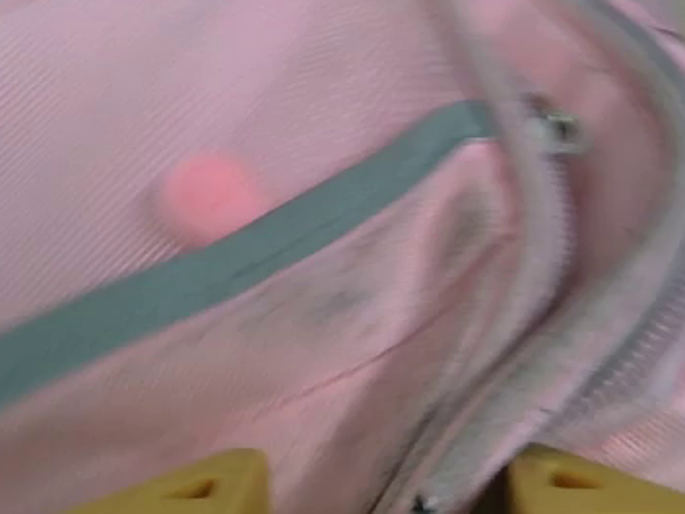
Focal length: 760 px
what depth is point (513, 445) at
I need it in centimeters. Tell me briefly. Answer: Somewhere near 8.1 cm.
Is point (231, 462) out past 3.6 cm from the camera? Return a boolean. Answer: true
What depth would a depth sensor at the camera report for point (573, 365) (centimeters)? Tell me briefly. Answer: The depth is 8.5 cm.
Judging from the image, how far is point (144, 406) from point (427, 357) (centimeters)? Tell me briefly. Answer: Looks like 3.9 cm.
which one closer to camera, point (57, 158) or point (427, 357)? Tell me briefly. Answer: Closer: point (427, 357)
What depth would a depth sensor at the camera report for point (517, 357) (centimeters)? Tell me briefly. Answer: It's about 8.8 cm away.
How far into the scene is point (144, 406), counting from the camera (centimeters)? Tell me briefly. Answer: Close to 10.4 cm.
